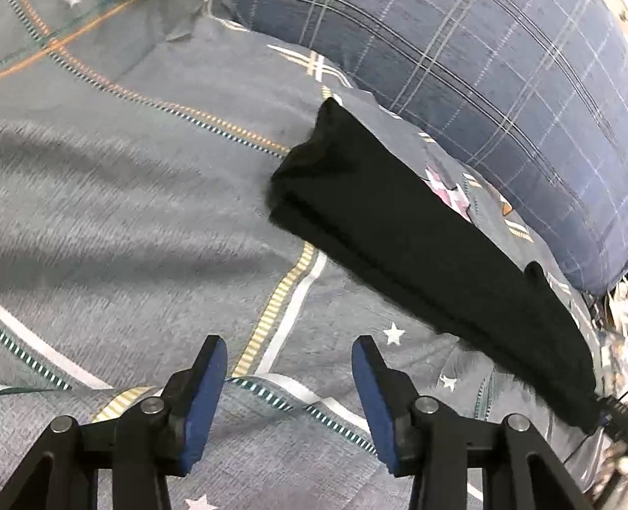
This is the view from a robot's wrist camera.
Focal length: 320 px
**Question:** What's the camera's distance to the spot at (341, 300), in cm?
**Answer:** 20.4

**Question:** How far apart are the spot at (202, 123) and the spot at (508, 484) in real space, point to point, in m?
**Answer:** 0.263

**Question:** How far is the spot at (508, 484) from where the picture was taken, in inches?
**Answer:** 1.9

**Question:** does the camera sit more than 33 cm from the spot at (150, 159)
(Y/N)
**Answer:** N

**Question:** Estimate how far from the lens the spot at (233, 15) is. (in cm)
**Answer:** 31.5

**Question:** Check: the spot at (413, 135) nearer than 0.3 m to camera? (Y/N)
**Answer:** N

